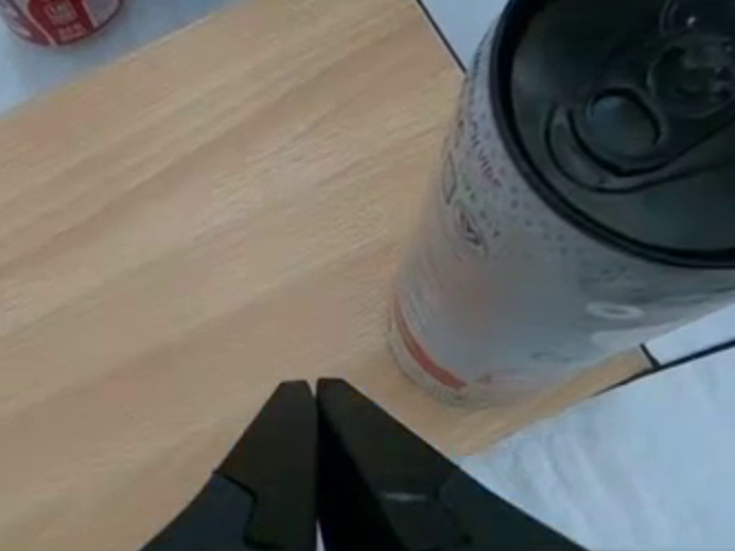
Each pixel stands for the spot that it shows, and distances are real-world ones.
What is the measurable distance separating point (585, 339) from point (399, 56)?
0.174m

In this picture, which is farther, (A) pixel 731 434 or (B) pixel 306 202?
(A) pixel 731 434

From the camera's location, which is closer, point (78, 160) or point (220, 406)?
point (220, 406)

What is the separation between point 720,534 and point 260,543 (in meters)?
0.275

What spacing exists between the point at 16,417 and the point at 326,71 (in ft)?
0.569

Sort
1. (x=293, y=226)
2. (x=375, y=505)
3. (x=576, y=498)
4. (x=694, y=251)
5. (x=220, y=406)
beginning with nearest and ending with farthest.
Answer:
1. (x=375, y=505)
2. (x=694, y=251)
3. (x=220, y=406)
4. (x=293, y=226)
5. (x=576, y=498)

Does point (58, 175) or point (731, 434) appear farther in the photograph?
point (731, 434)

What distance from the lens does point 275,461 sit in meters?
0.077

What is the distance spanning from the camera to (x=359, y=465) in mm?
79

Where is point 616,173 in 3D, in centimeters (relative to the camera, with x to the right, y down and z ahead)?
(3.5, -1.5, 11.2)

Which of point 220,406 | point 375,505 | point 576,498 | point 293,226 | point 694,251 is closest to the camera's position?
point 375,505

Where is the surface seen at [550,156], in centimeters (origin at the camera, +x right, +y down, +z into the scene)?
(2.6, -1.8, 11.3)

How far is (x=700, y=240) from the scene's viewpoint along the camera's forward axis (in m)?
0.110

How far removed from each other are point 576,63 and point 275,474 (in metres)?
0.079

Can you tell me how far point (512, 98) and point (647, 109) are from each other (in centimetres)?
1.9

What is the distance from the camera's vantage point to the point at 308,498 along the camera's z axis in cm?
6.9

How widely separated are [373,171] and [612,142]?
0.536 ft

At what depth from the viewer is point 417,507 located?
6.9 centimetres

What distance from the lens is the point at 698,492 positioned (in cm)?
29.0

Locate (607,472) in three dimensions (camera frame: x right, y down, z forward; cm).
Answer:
(9.0, 7.6, 29.0)

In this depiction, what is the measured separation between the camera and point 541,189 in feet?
0.361

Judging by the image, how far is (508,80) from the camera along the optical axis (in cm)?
11.5

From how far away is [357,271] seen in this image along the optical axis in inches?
10.26
